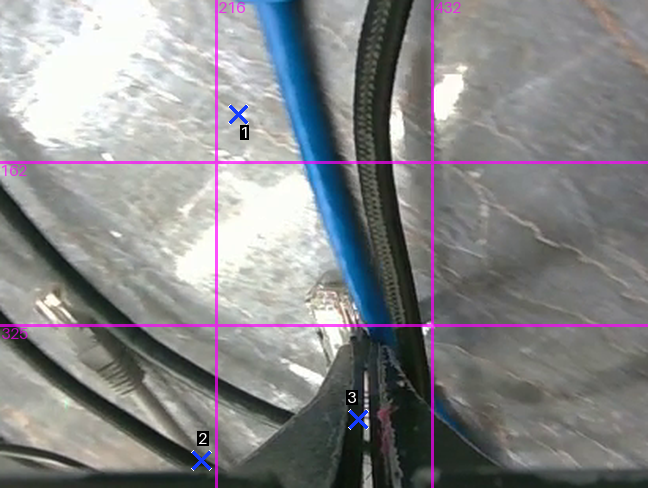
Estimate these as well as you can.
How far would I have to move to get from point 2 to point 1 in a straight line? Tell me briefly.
The direct distance between point 2 and point 1 works out to 15.8 centimeters.
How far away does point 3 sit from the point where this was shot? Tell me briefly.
Along the camera's viewing axis, point 3 is 9.8 centimeters out.
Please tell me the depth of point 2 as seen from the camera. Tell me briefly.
From the lens, point 2 is about 23.9 centimeters away.
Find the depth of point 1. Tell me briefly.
The camera sees point 1 at a depth of 13.1 centimeters.
